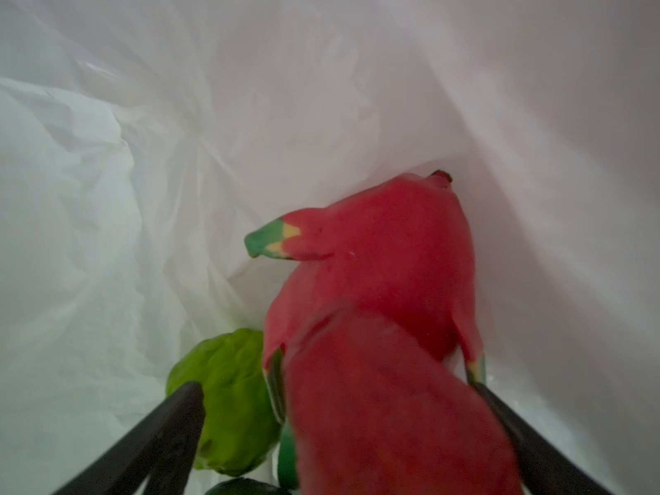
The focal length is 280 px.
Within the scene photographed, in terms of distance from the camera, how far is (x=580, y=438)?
0.395ft

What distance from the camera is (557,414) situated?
0.122m

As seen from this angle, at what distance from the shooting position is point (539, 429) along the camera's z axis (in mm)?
123

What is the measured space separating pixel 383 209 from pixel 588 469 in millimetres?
135

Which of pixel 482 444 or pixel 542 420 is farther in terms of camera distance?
pixel 542 420

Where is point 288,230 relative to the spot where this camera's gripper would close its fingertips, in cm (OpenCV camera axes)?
(-1.7, -5.5, 1.5)

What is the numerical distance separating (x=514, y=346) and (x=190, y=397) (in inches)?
5.38

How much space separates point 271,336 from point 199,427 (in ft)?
0.119

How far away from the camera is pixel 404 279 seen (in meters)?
0.094

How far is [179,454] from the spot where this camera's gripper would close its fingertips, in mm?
48

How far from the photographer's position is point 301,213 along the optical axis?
0.115 meters

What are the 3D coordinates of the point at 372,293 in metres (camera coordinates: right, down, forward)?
(0.015, 0.015, 0.095)

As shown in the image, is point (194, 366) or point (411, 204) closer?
point (411, 204)

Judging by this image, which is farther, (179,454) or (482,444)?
(179,454)

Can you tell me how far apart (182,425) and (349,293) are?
6.3 centimetres

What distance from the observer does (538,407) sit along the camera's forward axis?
12.4 cm

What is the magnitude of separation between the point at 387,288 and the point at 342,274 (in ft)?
0.054

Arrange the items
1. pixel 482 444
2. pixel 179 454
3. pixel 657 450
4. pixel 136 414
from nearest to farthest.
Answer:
pixel 482 444
pixel 179 454
pixel 657 450
pixel 136 414

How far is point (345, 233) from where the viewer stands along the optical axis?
0.104m

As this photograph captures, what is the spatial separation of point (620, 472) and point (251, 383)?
15.9cm

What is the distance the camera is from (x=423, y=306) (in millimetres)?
94

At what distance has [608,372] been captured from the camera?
117 millimetres

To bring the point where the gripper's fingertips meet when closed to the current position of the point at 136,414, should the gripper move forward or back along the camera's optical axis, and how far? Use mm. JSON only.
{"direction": "forward", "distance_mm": 129}

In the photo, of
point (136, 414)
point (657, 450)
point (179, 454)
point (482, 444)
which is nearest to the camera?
point (482, 444)

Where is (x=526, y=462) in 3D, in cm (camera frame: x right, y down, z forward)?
(4.6, 4.7, 6.5)

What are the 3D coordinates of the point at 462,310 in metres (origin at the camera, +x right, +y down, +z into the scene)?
(0.047, 0.021, 0.099)

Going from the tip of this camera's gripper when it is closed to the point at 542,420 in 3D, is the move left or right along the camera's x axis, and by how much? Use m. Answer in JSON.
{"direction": "right", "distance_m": 0.094}
